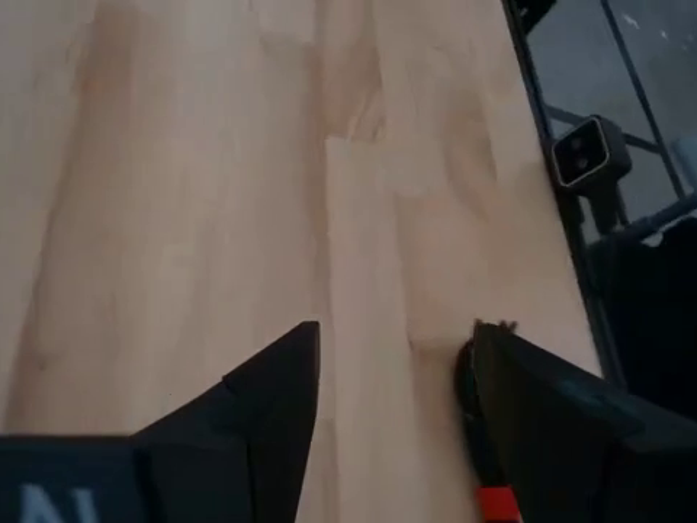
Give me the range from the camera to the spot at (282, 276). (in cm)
26 cm
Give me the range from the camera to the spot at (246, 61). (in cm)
31 cm
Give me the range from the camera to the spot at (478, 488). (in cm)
25 cm
